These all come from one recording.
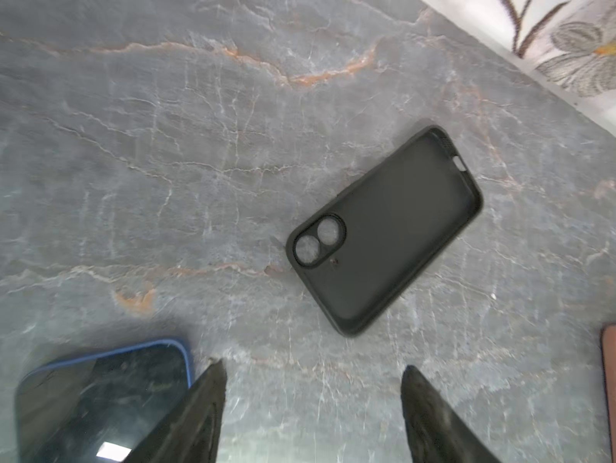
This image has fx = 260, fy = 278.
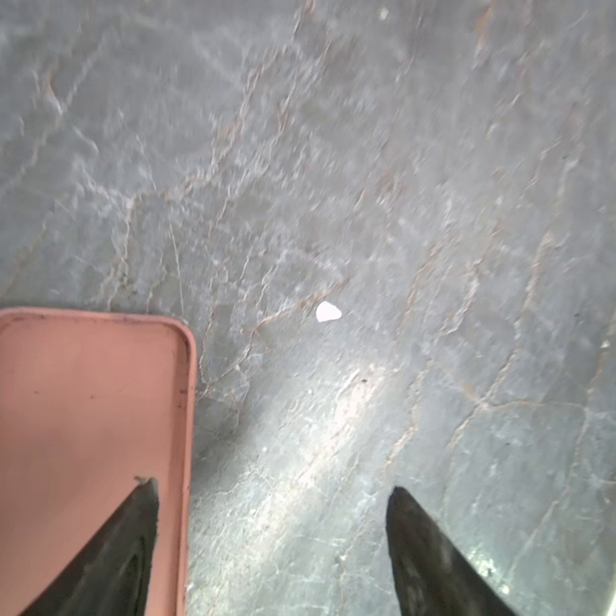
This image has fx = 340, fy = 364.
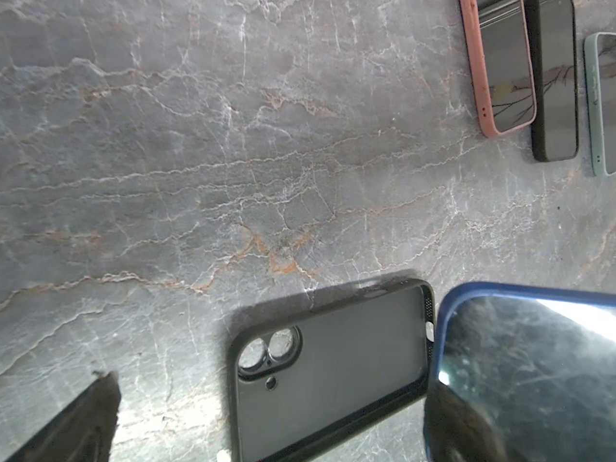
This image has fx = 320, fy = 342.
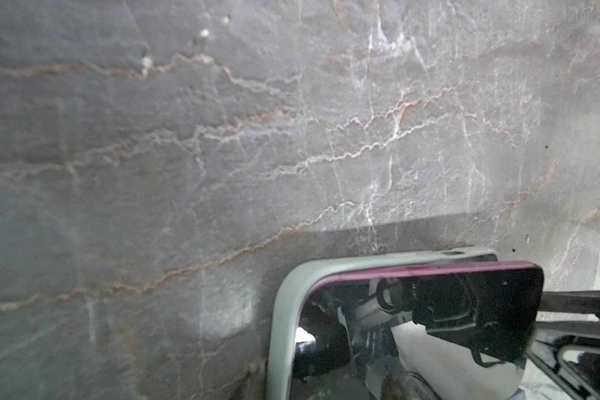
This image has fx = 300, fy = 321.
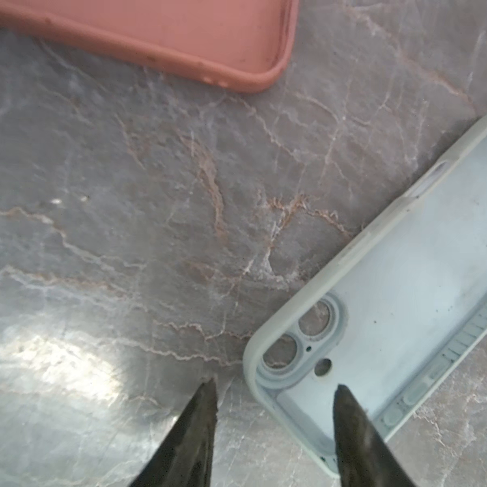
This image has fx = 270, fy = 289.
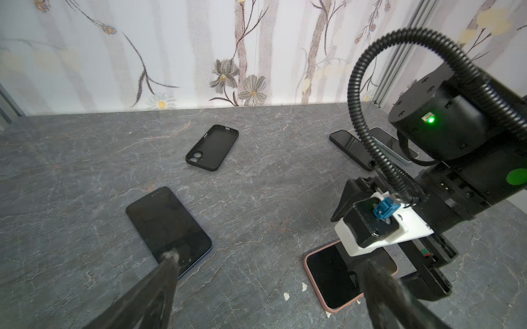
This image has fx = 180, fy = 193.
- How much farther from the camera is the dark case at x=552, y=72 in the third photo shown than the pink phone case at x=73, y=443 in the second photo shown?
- 0.177 meters
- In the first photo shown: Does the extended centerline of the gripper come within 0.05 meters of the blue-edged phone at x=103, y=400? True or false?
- false
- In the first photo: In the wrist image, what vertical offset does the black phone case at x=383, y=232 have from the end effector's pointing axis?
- up: 0.005 meters
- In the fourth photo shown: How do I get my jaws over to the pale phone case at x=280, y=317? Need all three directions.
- left: 0.010 meters, up: 0.019 meters, forward: 0.009 meters
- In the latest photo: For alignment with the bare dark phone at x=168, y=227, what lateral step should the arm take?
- left: 0.157 meters
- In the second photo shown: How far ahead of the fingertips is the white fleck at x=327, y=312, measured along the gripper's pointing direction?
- 0.083 meters
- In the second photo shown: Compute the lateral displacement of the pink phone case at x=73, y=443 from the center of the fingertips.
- left: 0.073 meters
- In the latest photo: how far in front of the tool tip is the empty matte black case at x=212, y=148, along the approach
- 0.345 meters
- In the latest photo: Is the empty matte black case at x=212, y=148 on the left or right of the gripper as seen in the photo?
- left
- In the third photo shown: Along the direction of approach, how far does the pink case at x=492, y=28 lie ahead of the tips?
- 0.227 meters
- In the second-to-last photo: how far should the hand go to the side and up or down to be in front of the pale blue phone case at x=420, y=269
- right: 0.065 meters, up: 0.024 meters
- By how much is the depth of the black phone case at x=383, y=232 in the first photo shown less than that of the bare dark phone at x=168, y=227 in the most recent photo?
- 0.110 meters
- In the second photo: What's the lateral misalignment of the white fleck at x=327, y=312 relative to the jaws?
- right: 0.028 meters
